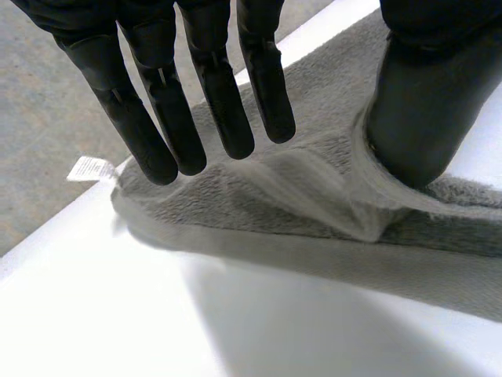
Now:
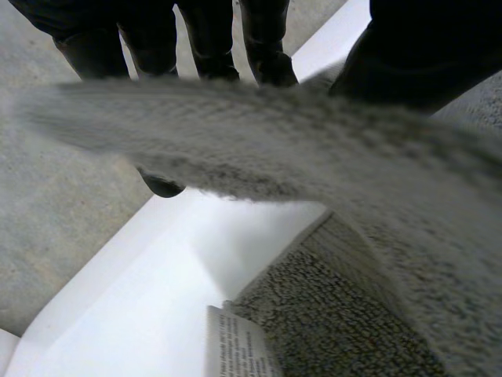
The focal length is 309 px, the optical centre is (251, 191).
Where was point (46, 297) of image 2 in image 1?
[6, 248]
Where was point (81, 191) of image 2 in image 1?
[45, 163]
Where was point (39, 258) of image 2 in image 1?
[3, 215]
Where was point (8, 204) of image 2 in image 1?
out of view
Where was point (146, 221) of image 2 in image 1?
[98, 193]
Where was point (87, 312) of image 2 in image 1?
[41, 257]
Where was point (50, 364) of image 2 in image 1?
[7, 293]
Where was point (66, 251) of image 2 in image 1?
[27, 212]
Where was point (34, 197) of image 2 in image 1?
[4, 164]
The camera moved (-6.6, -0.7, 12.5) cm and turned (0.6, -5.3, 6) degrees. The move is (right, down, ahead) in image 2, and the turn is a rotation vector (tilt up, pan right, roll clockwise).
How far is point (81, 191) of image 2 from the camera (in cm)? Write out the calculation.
In image 1: (45, 163)
Lens distortion: small
Without the rotation = (45, 163) rotated by (-0.6, 5.3, -6) degrees = (83, 187)
Shift in y = 187 - 191 = -4 px, too small to triangulate
Depth by eye: about 45.2 cm
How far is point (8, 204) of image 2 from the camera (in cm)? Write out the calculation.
In image 1: out of view, so can't triangulate
Depth by eye: about 41.8 cm
